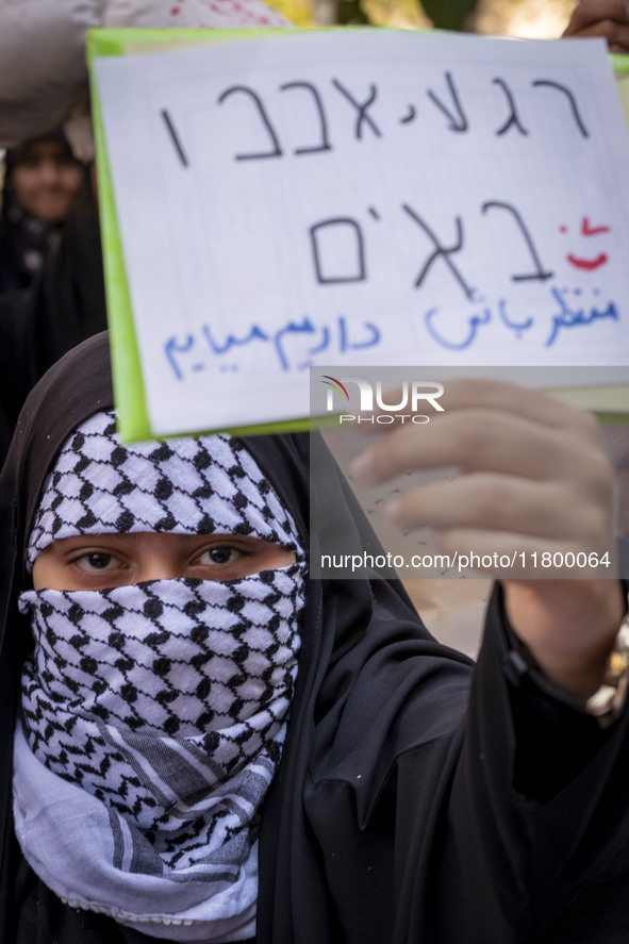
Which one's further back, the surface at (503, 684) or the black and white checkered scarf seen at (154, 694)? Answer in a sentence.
Comparing the surface at (503, 684) with the black and white checkered scarf seen at (154, 694), the object at greater depth is the black and white checkered scarf seen at (154, 694).
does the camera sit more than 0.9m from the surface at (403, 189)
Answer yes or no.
no
